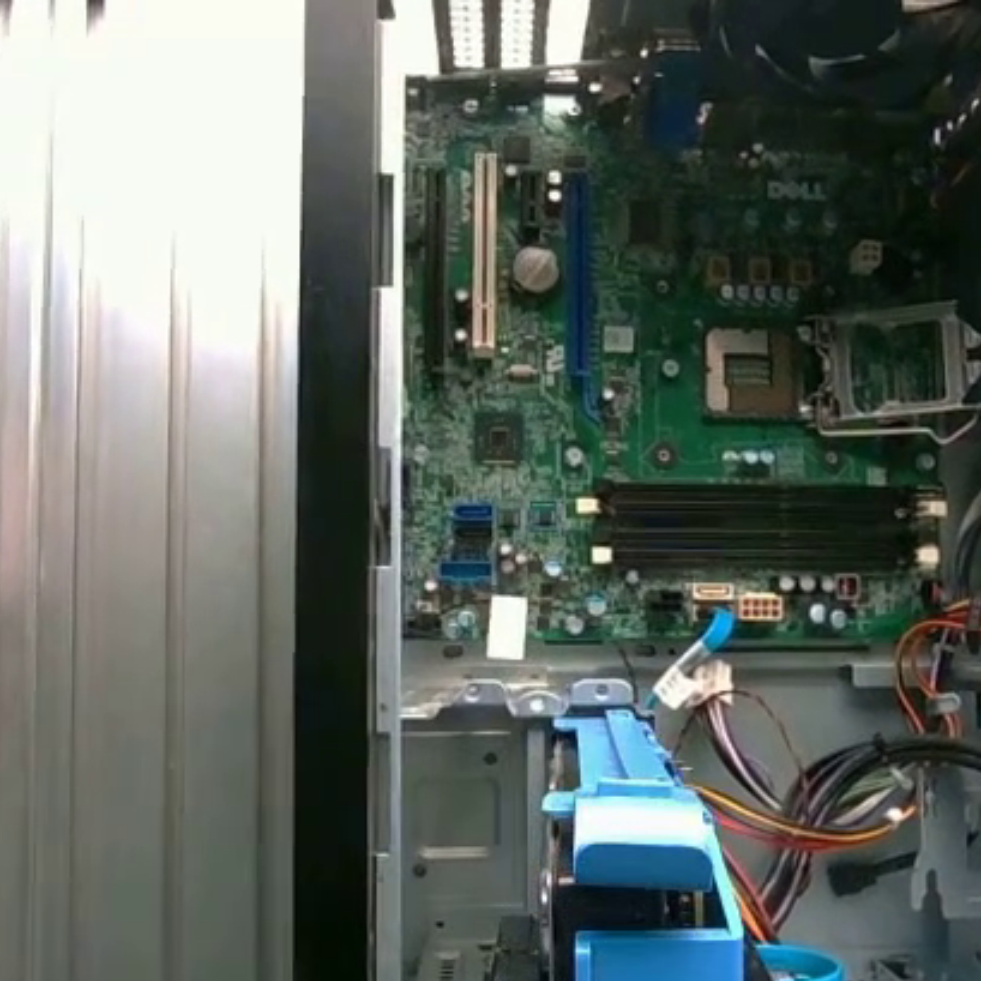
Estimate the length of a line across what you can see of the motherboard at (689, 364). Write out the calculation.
Actual size ~ 21.7 cm
Opposite edges: (683, 634), (694, 147)
Size in pixels = sqrt((694 - 683)**2 + (634 - 147)**2) = 487 px
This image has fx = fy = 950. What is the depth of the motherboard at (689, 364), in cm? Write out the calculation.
Depth = focal length * actual size / size in pixels = 950 * 21.7 / 487 = 42.3 cm
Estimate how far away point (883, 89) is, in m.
0.369
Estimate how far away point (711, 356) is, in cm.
41.7
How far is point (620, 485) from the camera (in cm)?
40.6
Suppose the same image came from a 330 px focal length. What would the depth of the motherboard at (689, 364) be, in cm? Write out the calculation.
Depth = focal length * actual size / size in pixels = 330 * 21.7 / 487 = 14.7 cm
